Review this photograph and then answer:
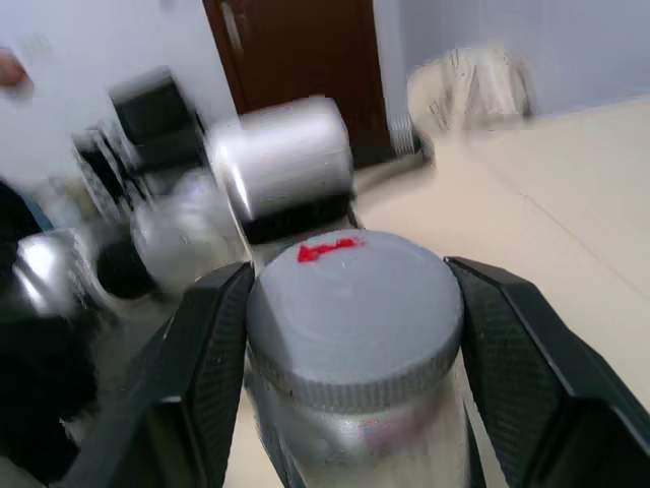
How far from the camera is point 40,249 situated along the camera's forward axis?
27.0cm

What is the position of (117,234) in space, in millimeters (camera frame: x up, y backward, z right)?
(6, -258, -128)

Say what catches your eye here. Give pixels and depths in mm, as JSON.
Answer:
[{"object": "lid", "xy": [350, 306], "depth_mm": 85}]

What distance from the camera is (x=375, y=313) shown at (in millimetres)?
83

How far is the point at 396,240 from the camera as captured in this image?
102 millimetres

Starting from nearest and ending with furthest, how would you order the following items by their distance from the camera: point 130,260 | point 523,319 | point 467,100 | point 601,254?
point 523,319 → point 130,260 → point 601,254 → point 467,100

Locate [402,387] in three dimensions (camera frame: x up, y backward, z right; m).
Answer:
(-0.027, -0.074, 0.016)

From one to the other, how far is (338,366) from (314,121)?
7.0 centimetres

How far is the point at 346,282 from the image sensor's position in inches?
3.58

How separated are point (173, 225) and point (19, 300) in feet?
0.37

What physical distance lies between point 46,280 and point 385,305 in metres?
0.26

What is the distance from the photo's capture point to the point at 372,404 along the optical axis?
0.07 m

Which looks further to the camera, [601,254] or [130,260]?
[601,254]

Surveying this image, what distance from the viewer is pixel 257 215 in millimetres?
118

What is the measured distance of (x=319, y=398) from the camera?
76 millimetres

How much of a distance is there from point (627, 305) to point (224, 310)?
0.35 m

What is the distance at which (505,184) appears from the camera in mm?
503

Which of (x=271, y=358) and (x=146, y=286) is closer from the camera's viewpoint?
(x=271, y=358)
